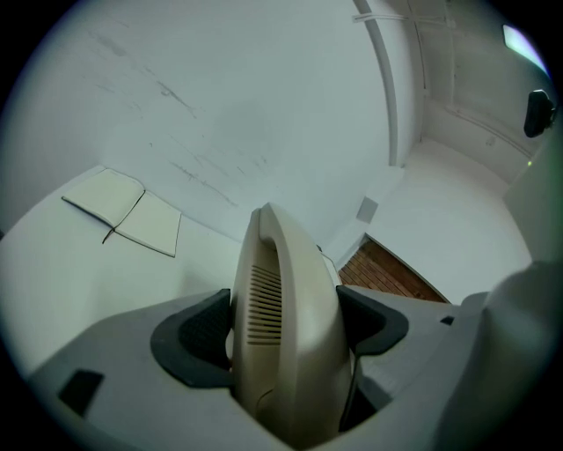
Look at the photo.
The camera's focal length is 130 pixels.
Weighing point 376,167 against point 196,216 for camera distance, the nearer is point 196,216.
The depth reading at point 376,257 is 46.8 inches.
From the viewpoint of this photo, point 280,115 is 16.7 inches away.
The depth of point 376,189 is 43.6 inches.
